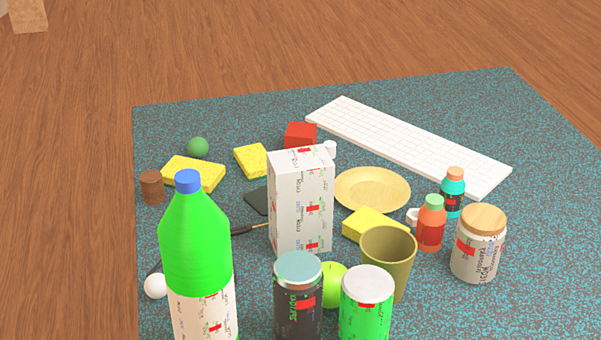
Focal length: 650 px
Operator: Find the difference in distance from the camera, the cylinder at (330,148) versus the bottle at (453,190). I need it in m. Answer in a sentence.
Robot: Depth-wise, the cylinder at (330,148) exceeds the bottle at (453,190) by 0.17 m.
Operator: what is distance of the jar at (478,243) to the camera
I need it in m. Answer in a sentence.
Robot: The scene depth at the jar at (478,243) is 0.98 m.
Operator: The plate at (371,189) or the point at (177,17), which one's closer? Answer in a sentence.
Robot: In the depth comparison of the point at (177,17) and the plate at (371,189), the closer one is the plate at (371,189).
Operator: The plate at (371,189) is how far from the bottle at (453,190)? I need it in m. Answer in a sentence.
Robot: As the crow flies, the bottle at (453,190) to the plate at (371,189) is 0.17 m.
Operator: distance from the cylinder at (330,148) to the jar at (478,243)? I need it in m. Answer in a sentence.
Robot: distance from the cylinder at (330,148) to the jar at (478,243) is roughly 0.42 m
